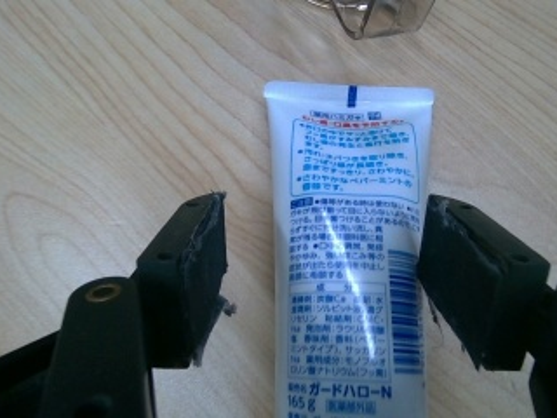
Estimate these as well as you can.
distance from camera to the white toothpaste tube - 10 cm.
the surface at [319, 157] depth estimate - 12 cm.
